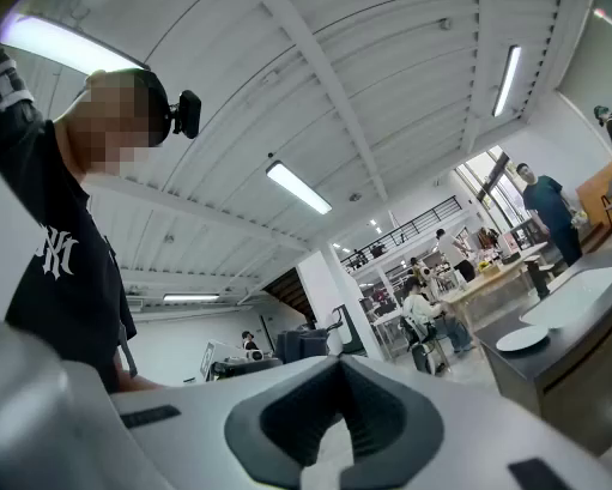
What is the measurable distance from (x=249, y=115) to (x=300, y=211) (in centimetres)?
173.2

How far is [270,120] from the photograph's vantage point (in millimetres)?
1651

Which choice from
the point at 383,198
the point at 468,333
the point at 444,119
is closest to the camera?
the point at 468,333

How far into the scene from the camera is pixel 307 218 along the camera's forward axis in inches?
130.95

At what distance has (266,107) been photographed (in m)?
1.522

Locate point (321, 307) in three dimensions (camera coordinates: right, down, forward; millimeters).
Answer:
(321, 1372, 3817)

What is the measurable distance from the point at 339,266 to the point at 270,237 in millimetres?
1446

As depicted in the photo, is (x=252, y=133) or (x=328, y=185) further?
(x=328, y=185)

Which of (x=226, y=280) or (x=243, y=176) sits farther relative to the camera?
(x=226, y=280)

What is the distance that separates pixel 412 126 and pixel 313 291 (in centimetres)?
358.2

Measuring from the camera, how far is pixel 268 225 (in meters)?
3.113

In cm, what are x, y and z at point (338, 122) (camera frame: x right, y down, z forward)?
(32.0, -140.4, 187.1)

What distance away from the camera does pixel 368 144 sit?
225.1 centimetres

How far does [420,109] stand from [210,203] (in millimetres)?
3024

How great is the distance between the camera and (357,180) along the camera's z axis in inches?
111.98

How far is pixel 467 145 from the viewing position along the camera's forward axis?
242.6 cm

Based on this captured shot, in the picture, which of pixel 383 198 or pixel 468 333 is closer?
pixel 468 333

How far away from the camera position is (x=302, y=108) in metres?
1.631

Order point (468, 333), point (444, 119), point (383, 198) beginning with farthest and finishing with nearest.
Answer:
point (383, 198), point (444, 119), point (468, 333)

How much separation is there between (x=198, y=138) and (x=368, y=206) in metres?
2.958

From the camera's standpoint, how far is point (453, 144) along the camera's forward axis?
2.566m

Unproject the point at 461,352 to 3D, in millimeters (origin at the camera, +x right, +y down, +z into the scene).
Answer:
(1972, 1369, 1537)

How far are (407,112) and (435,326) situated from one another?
9.367 feet
